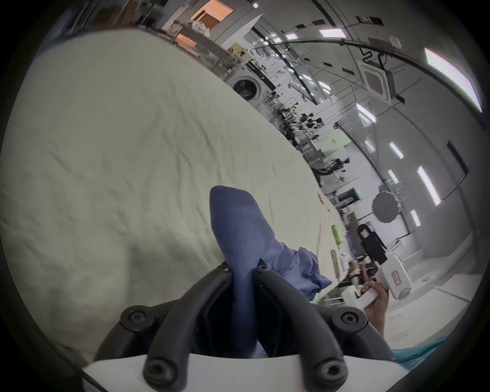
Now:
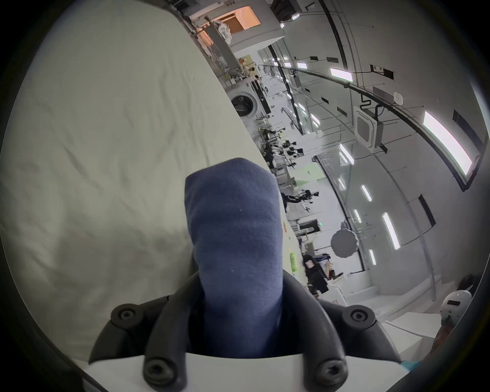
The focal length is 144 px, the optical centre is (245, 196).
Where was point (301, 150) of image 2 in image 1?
[320, 120]
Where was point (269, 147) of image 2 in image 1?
[287, 125]
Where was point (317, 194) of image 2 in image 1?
[348, 160]
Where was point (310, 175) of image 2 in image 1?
[336, 143]
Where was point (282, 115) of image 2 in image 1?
[290, 91]
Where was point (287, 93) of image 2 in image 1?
[288, 68]
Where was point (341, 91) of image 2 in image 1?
[340, 50]
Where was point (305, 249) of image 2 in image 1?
[348, 221]
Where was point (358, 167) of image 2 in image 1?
[381, 124]
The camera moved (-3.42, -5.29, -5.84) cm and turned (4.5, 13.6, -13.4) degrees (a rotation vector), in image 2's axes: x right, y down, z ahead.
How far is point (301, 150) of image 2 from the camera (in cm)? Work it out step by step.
Match in image 1: (320, 120)
Lens distortion: too large to triangulate
Depth by eye: about 507.0 cm
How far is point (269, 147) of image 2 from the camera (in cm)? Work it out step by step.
Match in image 1: (287, 125)
Lens distortion: too large to triangulate
Depth by eye: about 576.2 cm
